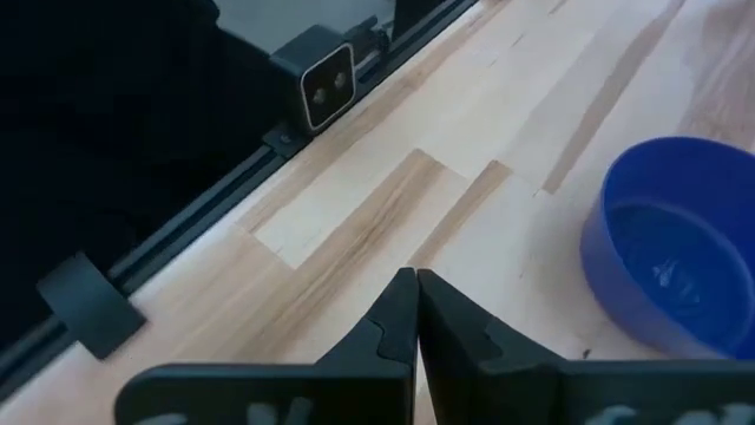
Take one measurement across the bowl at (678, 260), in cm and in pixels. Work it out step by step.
True span ≈ 11.0 cm
Edge pixels: (667, 137), (667, 351)
Span in the image = 351 - 137 = 214 px
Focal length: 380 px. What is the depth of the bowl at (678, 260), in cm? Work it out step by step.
Distance = focal length * true span / span in the image = 380 * 11.0 / 214 = 19.5 cm
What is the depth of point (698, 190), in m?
0.217
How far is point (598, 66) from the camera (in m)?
0.292
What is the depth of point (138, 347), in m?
0.176
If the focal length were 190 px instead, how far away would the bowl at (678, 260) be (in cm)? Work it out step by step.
Distance = focal length * true span / span in the image = 190 * 11.0 / 214 = 9.8 cm
